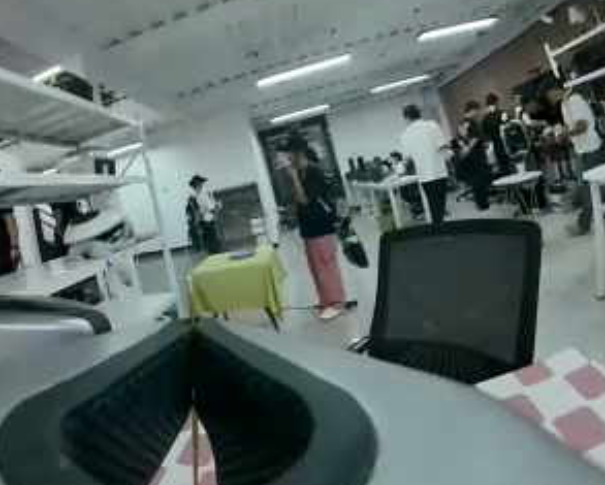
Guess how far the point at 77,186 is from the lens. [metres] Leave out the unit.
1.2
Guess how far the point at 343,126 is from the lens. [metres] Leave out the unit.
5.1
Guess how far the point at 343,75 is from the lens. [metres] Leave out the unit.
4.6
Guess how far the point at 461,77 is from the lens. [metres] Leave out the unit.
5.1
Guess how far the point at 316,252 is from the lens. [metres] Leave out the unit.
2.7
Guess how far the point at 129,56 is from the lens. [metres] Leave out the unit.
2.3
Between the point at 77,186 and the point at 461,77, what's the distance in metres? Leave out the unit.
6.1
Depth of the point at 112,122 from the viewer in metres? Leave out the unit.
1.6
